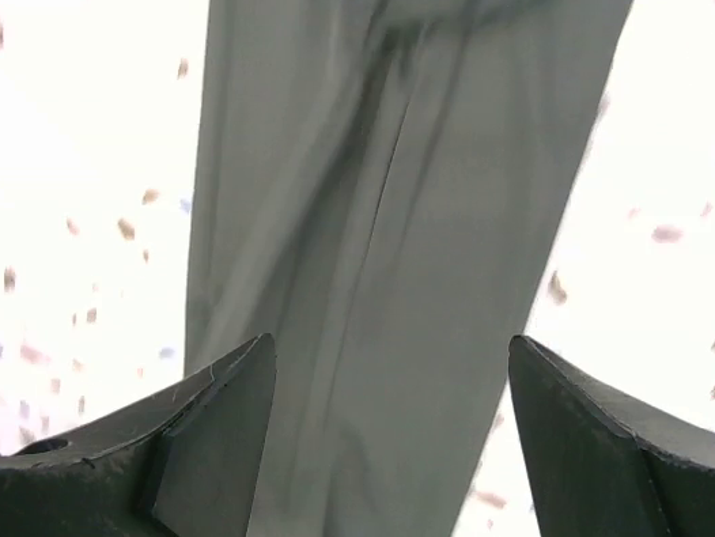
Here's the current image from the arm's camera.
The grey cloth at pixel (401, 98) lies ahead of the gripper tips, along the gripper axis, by 17.7 cm.
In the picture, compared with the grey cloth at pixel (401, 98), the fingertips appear lower.
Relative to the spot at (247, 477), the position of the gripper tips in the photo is higher.
